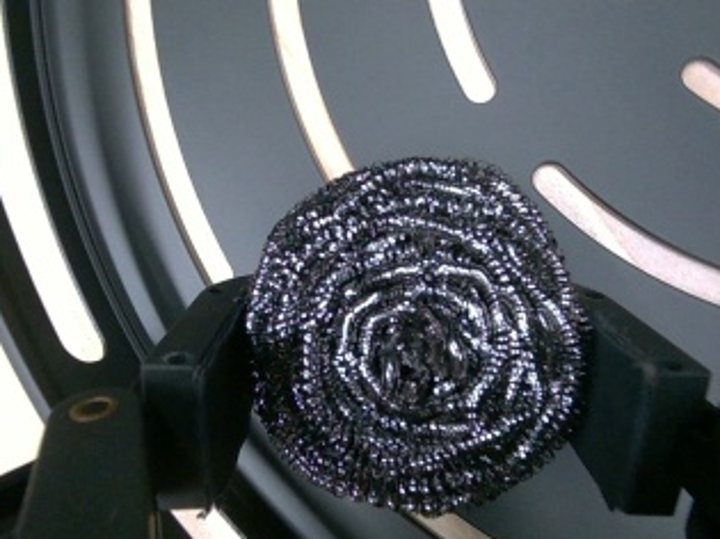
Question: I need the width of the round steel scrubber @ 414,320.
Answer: Approx. 47mm

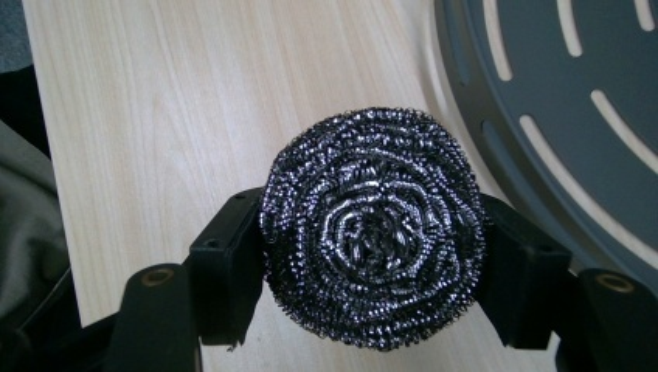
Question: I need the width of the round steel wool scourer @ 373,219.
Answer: Approx. 45mm

